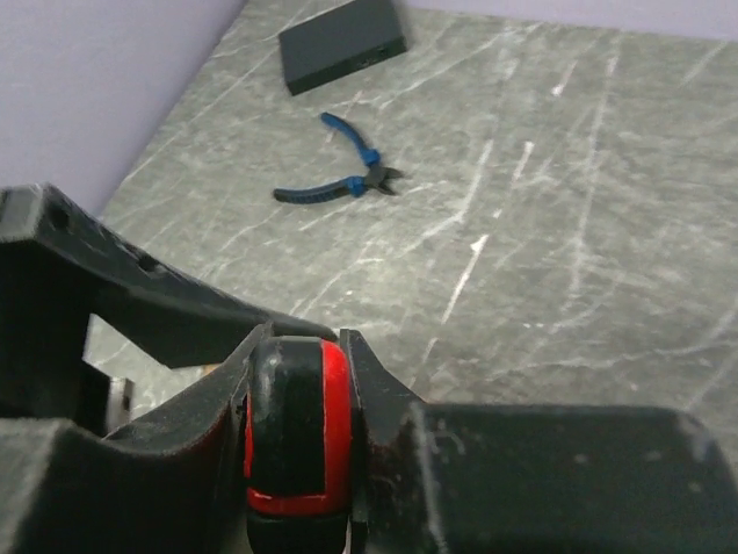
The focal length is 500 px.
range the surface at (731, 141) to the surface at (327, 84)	17.1in
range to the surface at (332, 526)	3.6in
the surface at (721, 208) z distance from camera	17.8in
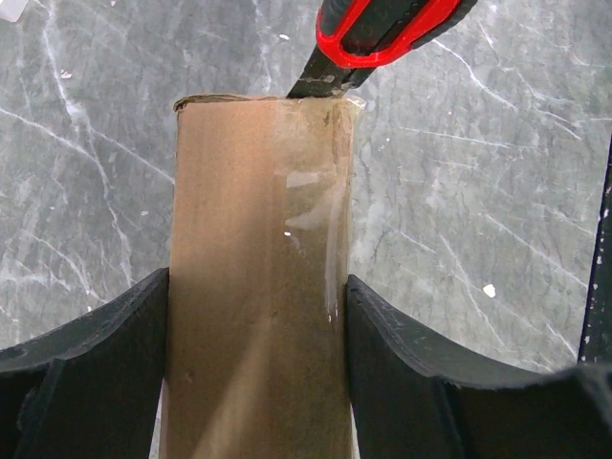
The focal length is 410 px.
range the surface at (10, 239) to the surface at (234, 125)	10.7in
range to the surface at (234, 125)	5.6in
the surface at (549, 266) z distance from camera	13.0in
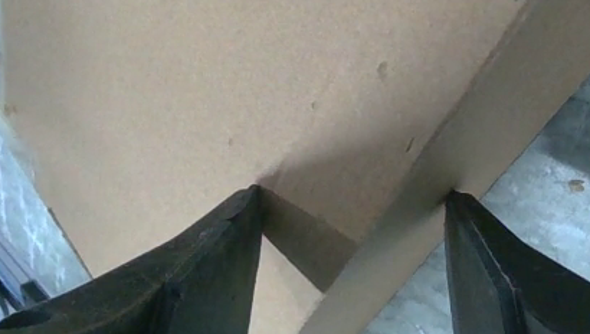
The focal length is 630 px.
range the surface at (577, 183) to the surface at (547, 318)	3.6in
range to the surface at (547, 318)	2.8in
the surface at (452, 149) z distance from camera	4.4in
